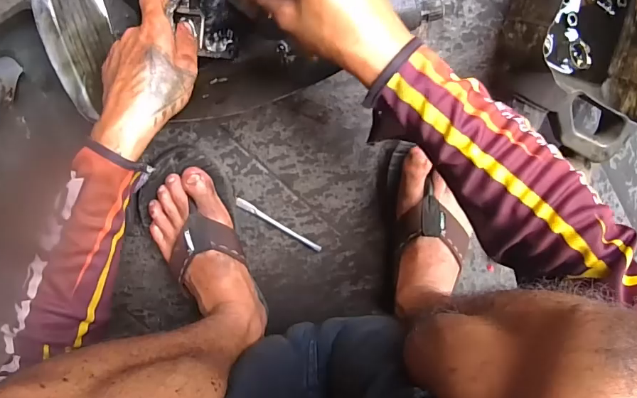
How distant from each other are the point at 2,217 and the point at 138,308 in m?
0.247

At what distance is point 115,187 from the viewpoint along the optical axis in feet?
0.984

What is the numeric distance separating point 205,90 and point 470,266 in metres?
0.385

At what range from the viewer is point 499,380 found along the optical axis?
160 mm

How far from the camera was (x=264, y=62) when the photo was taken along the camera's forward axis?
1.323 feet

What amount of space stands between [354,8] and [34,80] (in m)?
0.373

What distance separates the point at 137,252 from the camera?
1.667ft

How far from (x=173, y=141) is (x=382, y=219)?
245mm

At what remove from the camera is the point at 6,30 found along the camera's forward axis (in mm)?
366

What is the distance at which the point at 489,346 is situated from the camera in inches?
7.39

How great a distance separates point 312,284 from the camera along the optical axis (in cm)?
53.5

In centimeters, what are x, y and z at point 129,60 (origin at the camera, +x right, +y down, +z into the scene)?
(-14.4, -10.5, 30.2)

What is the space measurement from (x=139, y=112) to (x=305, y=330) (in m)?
0.271

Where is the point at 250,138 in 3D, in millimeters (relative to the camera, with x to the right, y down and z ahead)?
(-71, -63, 454)

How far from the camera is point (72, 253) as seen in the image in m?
0.295

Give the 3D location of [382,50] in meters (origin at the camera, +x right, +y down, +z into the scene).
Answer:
(0.041, -0.092, 0.261)

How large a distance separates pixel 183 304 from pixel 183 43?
1.146ft

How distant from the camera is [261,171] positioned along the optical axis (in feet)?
1.540
